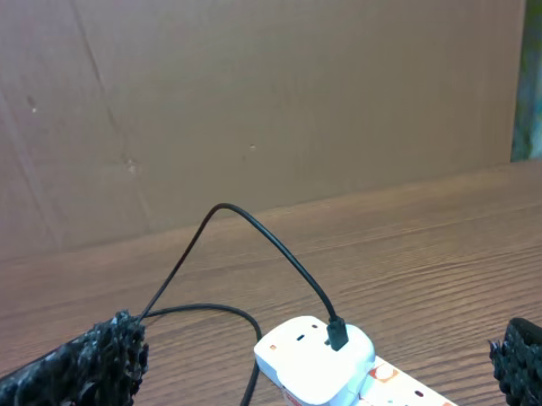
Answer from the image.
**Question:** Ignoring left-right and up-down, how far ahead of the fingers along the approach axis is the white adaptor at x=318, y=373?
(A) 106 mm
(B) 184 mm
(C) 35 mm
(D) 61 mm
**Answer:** (A) 106 mm

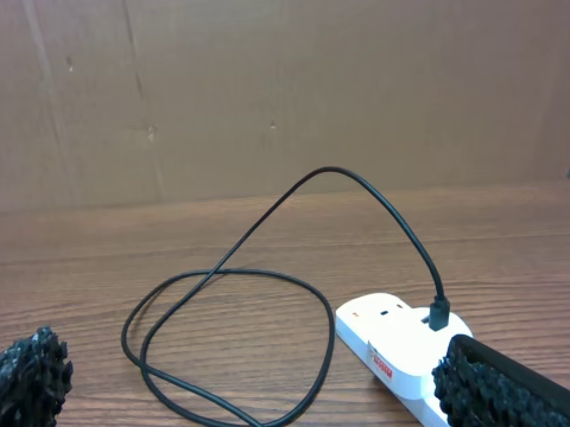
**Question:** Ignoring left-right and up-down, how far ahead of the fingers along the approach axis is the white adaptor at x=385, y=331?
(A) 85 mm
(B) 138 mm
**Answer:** (B) 138 mm

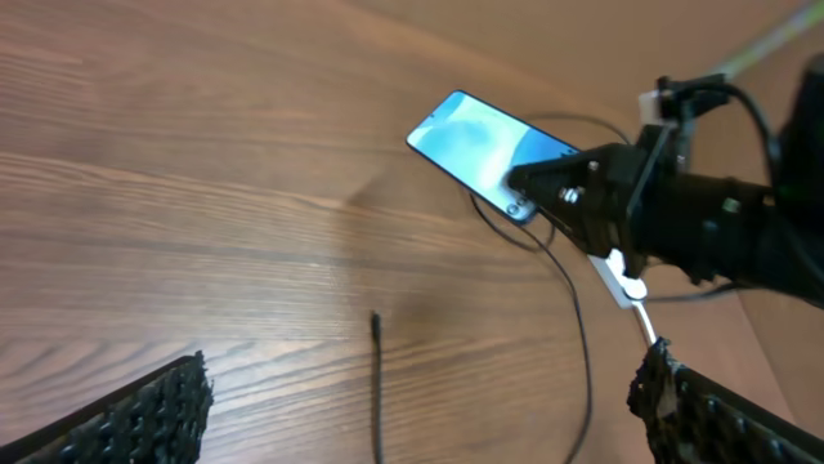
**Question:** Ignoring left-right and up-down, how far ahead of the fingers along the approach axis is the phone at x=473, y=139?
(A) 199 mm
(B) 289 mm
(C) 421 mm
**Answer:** (B) 289 mm

